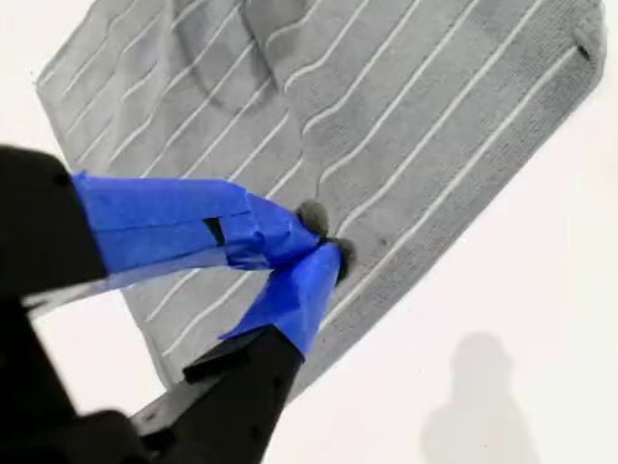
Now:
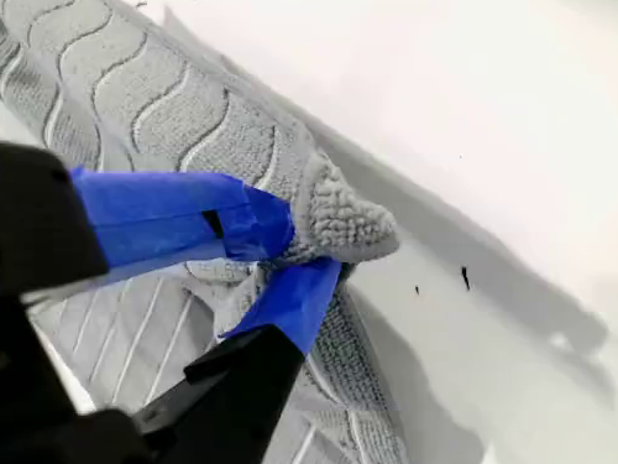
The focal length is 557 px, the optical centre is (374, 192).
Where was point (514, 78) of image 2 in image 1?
out of view
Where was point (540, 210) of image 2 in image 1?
out of view
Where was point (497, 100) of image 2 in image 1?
out of view
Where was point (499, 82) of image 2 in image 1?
out of view
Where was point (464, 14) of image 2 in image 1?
out of view
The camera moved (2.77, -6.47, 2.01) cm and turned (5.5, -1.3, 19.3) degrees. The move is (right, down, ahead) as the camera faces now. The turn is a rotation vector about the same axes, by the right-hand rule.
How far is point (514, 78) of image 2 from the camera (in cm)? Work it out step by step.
Match in image 1: out of view, so can't triangulate
Depth by eye ≈ 21.2 cm
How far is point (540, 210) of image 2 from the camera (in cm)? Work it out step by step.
Match in image 1: out of view, so can't triangulate
Depth by eye ≈ 20.6 cm
